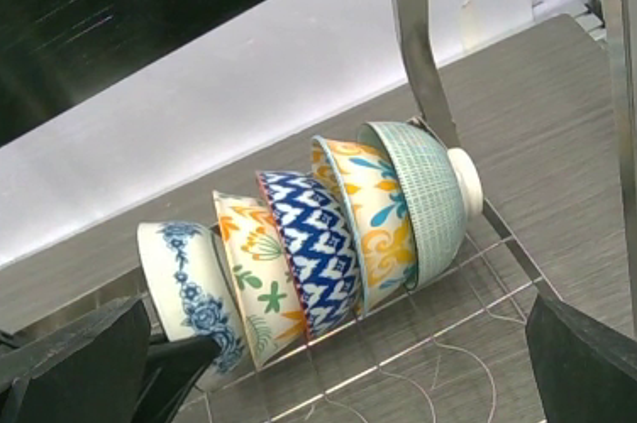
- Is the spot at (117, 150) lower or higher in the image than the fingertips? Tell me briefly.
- The spot at (117, 150) is higher in the image.
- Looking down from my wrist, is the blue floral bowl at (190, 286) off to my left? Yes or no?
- yes
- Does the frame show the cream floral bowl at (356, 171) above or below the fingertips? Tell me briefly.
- The cream floral bowl at (356, 171) appears above the fingertips in the frame.
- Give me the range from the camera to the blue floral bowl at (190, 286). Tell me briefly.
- It's 15.3 inches away.
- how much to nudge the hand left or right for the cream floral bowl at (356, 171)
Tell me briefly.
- 0.3 inches right, approximately.
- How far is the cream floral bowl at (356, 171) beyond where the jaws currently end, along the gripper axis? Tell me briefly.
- Still 7.6 inches.
